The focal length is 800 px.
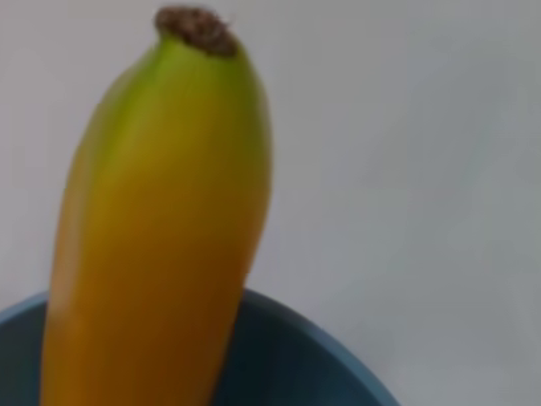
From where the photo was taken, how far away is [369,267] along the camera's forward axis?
0.293m

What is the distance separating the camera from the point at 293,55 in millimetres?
335

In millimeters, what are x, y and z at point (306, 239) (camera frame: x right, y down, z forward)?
(14, 14, 302)

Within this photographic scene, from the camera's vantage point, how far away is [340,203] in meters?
0.305

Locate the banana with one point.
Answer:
(158, 287)

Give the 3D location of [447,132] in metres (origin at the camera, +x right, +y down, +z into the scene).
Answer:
(0.068, -0.027, 0.309)

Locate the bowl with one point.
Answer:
(317, 405)

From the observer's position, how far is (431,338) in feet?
0.915

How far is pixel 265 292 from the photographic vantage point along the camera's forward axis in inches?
11.66

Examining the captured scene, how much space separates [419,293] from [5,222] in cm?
16.5

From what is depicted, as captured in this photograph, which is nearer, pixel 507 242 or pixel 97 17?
pixel 507 242

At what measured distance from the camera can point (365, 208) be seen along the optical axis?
30.2 cm

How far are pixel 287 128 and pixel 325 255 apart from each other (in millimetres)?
56

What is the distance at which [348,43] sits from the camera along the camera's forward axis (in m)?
0.333

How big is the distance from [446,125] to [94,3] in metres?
0.169

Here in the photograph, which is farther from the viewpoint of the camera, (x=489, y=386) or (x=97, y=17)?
(x=97, y=17)

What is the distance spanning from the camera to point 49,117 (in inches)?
13.41

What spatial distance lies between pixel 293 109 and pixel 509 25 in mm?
93
